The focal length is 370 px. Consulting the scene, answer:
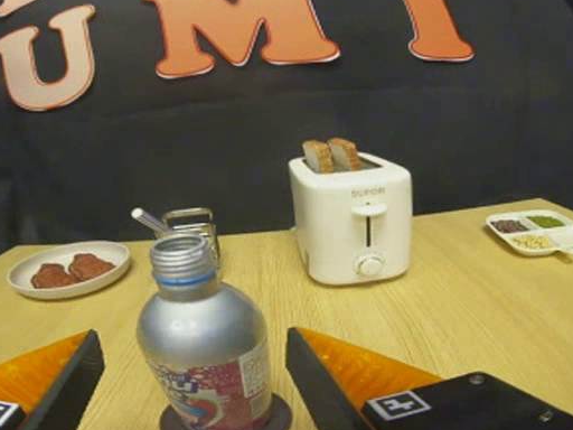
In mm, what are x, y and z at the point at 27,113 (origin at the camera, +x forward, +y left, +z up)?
(692, 608, 290)

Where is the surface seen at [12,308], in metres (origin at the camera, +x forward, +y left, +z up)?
(0.413, 0.390, -0.167)

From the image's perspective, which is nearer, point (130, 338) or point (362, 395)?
point (362, 395)

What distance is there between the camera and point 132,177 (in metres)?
0.741

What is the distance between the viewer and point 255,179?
2.420 ft

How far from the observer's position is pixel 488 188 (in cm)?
72.3

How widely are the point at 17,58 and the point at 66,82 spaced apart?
0.183m

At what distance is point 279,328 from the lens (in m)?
0.365

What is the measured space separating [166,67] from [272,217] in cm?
41.8

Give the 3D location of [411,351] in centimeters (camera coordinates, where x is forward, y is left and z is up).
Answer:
(30.0, -12.1, -13.6)

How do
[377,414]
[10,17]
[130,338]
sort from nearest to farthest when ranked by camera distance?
1. [377,414]
2. [130,338]
3. [10,17]

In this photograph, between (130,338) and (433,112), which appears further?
(433,112)

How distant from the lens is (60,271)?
1.662 feet

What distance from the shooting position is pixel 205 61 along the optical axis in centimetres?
65.3

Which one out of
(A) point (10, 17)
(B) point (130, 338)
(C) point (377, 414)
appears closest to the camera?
(C) point (377, 414)

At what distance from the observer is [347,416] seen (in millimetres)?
92

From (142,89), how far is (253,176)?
1.022ft

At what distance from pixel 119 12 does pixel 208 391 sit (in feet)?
2.644

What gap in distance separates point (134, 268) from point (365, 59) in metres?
0.598

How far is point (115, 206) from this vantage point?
30.13 inches

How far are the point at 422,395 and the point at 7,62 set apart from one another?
3.378 ft

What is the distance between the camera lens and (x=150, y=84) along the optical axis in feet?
2.197
